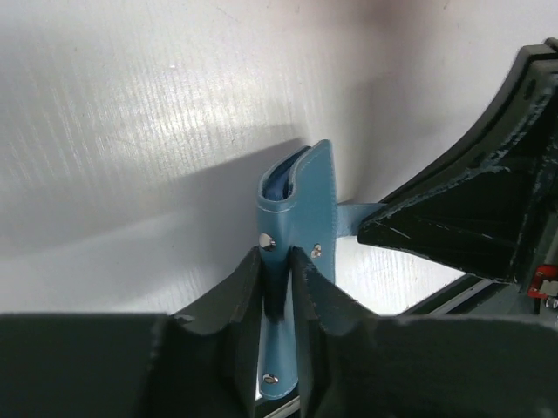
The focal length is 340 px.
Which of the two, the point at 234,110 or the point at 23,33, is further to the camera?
the point at 234,110

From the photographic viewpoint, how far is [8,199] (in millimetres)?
126

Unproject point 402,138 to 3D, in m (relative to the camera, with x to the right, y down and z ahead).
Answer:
(0.077, -0.048, 0.219)

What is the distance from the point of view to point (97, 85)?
5.17 inches

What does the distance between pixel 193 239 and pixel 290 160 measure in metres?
0.061

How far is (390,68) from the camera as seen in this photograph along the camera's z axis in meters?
0.200

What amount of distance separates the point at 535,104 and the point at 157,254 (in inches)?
6.54

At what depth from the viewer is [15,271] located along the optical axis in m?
0.132

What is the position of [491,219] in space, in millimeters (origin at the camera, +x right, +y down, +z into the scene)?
(100, 2, 162)

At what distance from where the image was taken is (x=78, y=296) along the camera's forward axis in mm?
146

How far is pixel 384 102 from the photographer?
0.204 metres

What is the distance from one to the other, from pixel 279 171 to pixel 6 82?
0.102 m

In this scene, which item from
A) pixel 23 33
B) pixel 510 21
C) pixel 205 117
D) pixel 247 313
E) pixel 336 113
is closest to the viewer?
pixel 247 313

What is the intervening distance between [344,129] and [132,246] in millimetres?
127

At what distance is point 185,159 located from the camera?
15.5 cm

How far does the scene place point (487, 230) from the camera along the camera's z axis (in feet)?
0.543

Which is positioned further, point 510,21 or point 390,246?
point 510,21

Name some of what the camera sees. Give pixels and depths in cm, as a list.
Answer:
- teal card holder (297, 204): 13.2 cm
